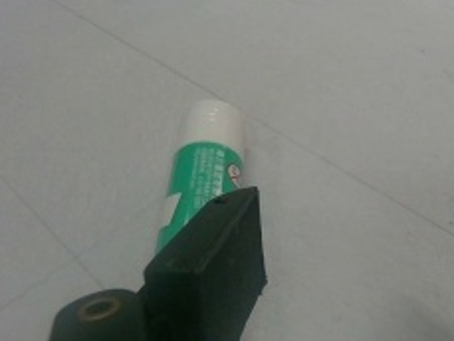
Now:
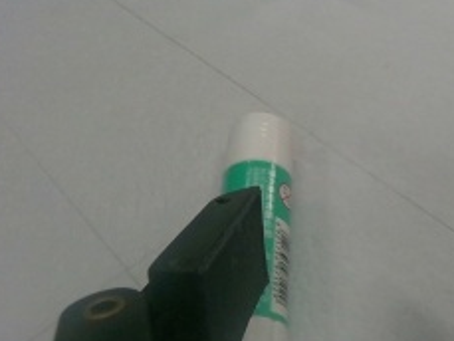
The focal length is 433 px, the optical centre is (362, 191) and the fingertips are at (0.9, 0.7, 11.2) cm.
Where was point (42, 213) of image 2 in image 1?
out of view
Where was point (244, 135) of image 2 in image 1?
[193, 121]
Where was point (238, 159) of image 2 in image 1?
[187, 142]
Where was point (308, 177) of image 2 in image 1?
[262, 163]
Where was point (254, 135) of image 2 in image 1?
[203, 120]
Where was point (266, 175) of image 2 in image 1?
[214, 155]
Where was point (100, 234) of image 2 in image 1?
[49, 226]
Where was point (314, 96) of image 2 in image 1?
[267, 90]
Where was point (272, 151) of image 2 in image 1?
[222, 135]
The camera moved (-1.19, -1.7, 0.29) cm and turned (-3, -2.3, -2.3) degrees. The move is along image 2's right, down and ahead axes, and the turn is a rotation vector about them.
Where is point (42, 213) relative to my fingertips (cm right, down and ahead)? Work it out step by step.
Match in image 1: out of view, so can't triangulate
Depth: about 17.3 cm
Right of the camera = (x - centre x) * depth / focal length = (42 - 362) * 17.3 / 433 = -12.8 cm
Down from the camera = (y - centre y) * depth / focal length = (213 - 191) * 17.3 / 433 = 0.9 cm
Offset = (right, down, depth) - fingertips = (-12.8, 0.9, 17.3) - (0.9, 0.7, 11.2) = (-13.7, 0.2, 6.1) cm
Between the fingers? no
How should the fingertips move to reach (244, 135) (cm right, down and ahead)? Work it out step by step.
Match in image 1: (193, 121)
Lens distortion: small
Without the rotation = (193, 121) rotated by (3, 2.3, 2.3) degrees = (214, 92)
Shift in y = 92 - 135 = -43 px
Pixels from centre = 92 - 191 = -99 px
Depth = (focal length * move down - pixels from centre * move ahead) / shift = (433 * (-1.7) - (-99) * 0.29) / (-43) = (-736.1 - (-28.71)) / (-43) = -707.39 / (-43) = 16.5 cm
Right of the camera = (x - centre x) * depth / focal length = (244 - 362) * 16.5 / 433 = -4.5 cm
Down from the camera = (y - centre y) * depth / focal length = (135 - 191) * 16.5 / 433 = -2.1 cm
Offset = (right, down, depth) - fingertips = (-4.5, -2.1, 16.5) - (0.9, 0.7, 11.2) = (-5.4, -2.8, 5.3) cm
Between the fingers? no
